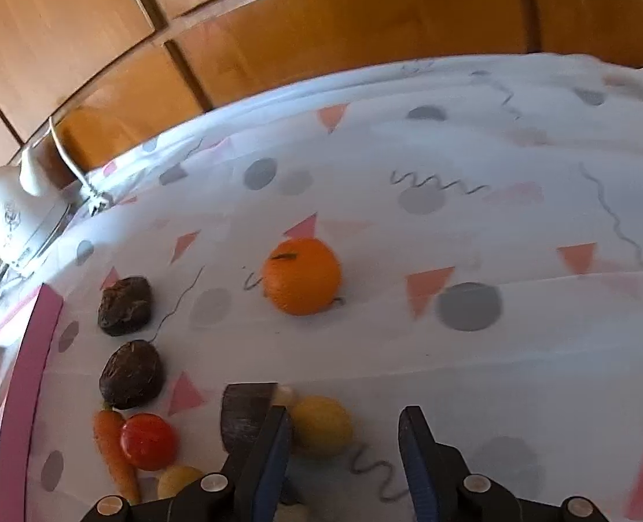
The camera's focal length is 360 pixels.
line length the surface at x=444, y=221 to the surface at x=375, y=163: 7.8 cm
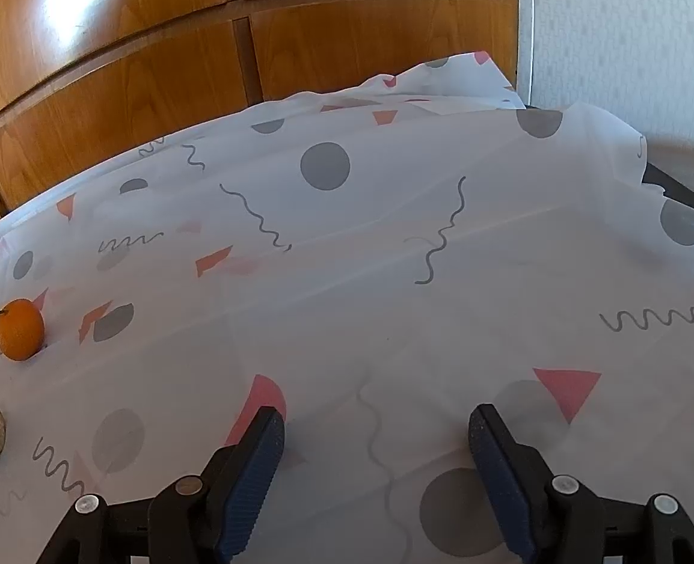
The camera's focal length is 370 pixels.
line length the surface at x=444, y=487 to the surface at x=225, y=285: 14.1 cm
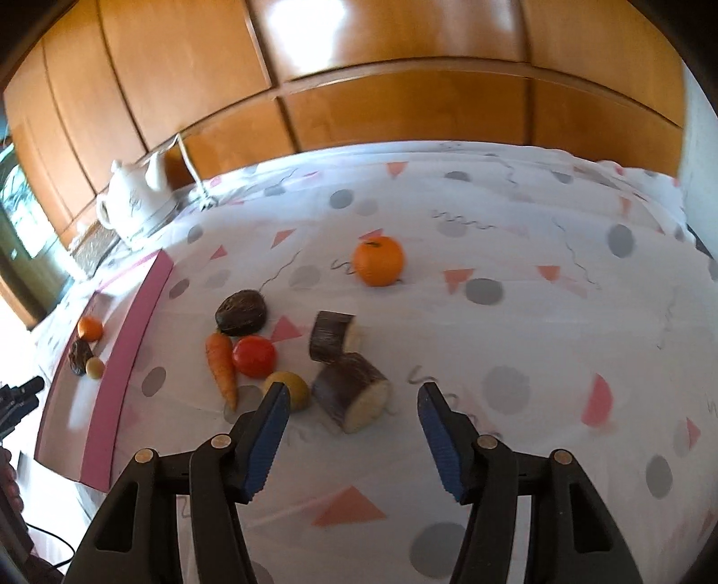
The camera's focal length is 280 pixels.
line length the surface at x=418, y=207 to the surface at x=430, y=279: 11.0 cm
